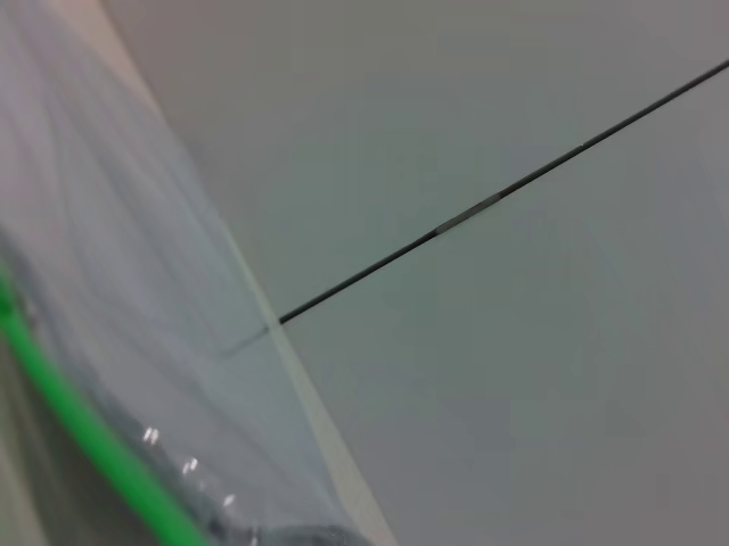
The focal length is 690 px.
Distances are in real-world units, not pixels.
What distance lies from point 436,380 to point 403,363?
2.3 cm

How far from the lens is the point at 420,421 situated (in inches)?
17.21

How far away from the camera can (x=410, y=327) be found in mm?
438

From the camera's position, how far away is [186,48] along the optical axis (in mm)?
460

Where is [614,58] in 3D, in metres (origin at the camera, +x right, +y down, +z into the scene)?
(0.145, -0.130, 0.417)

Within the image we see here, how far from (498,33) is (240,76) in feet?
0.55

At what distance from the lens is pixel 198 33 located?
0.46m

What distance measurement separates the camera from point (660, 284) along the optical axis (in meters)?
0.41

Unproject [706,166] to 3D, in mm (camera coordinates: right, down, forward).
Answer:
(196, -64, 409)

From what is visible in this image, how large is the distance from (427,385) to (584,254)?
12.6 centimetres

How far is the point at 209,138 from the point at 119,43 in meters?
0.09

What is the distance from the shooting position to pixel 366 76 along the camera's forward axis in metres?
0.44

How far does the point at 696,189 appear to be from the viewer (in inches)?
16.15

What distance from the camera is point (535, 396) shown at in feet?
1.40

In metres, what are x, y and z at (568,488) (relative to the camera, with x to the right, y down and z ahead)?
(0.119, 0.130, 0.422)

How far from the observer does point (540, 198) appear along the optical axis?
425mm

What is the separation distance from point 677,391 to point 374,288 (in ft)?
0.63

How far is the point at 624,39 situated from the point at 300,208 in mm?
223
